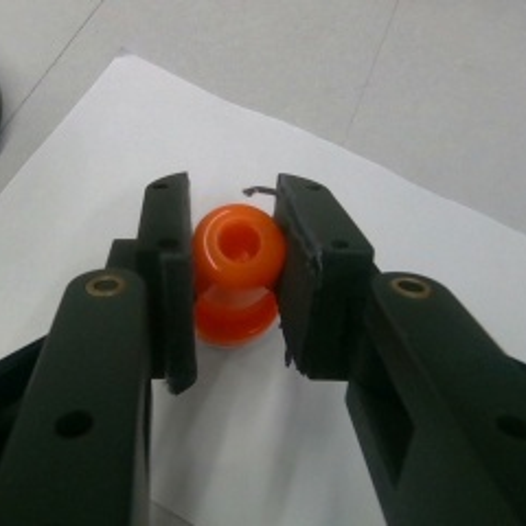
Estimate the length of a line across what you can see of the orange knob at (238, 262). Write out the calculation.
Actual size: about 3.1 cm
Edges: (238, 204), (238, 342)
Size in pixels = 342 - 204 = 138 px
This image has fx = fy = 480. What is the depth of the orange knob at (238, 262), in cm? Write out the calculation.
Distance = focal length * actual size / size in pixels = 480 * 3.1 / 138 = 10.8 cm
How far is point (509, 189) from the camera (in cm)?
13.7
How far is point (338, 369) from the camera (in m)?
0.09
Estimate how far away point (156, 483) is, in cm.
10.1
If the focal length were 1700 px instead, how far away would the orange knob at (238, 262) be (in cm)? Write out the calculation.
Distance = focal length * actual size / size in pixels = 1700 * 3.1 / 138 = 38.2 cm
